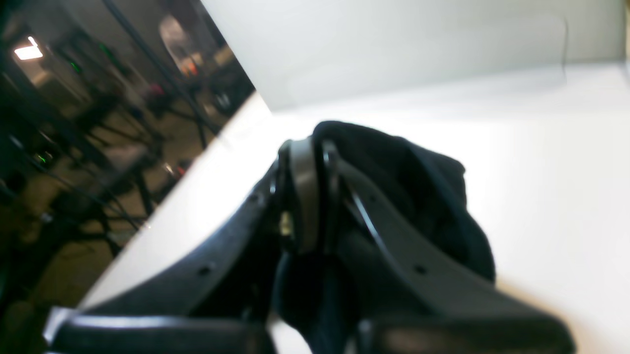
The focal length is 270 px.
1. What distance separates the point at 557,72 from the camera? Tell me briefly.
Its depth is about 45.4 centimeters.
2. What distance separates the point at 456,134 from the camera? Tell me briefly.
Its depth is about 44.9 centimeters.
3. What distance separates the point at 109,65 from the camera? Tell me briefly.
Its depth is about 278.7 centimeters.
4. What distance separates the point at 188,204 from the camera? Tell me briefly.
Its depth is about 62.9 centimeters.
